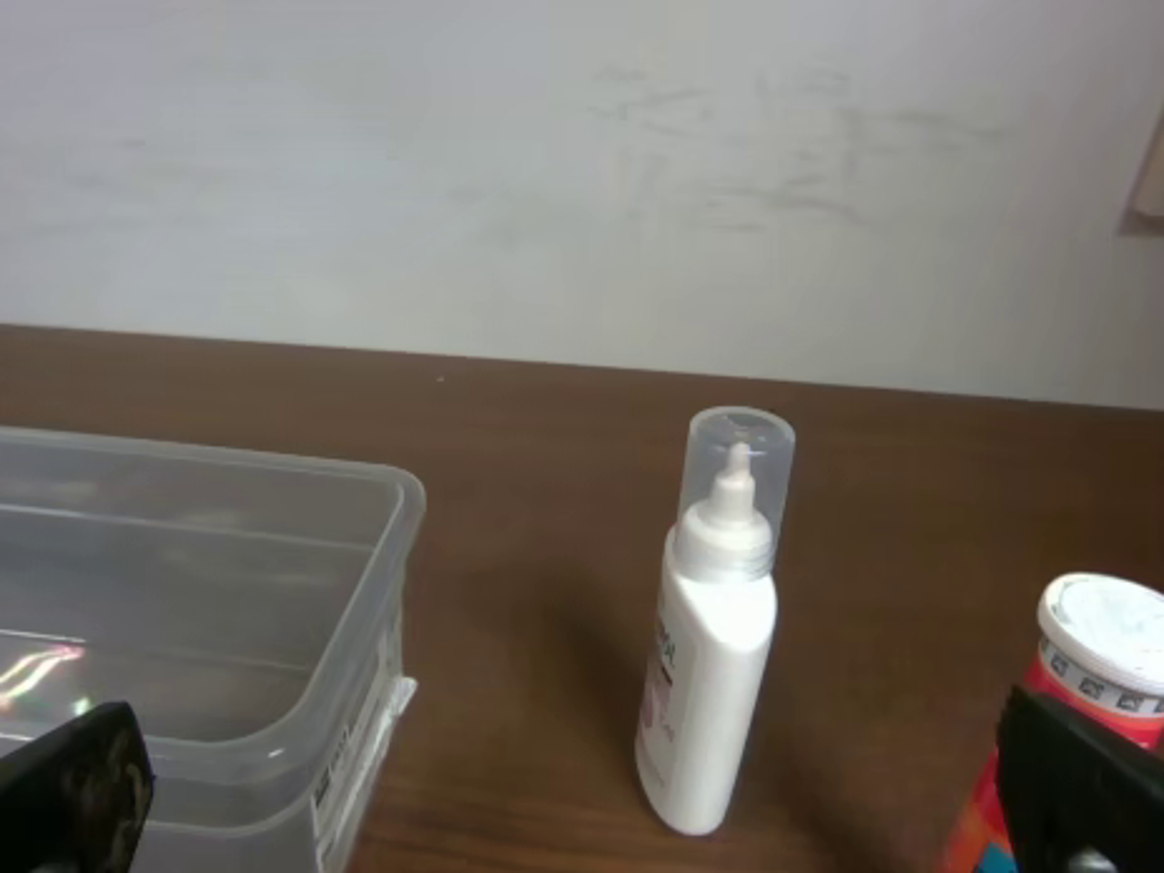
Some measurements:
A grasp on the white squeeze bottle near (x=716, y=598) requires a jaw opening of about 3.4cm.
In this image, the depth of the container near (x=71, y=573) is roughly 32.4cm.
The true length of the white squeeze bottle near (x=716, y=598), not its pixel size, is 14.4cm.
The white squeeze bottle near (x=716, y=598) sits 23.6cm from the camera.
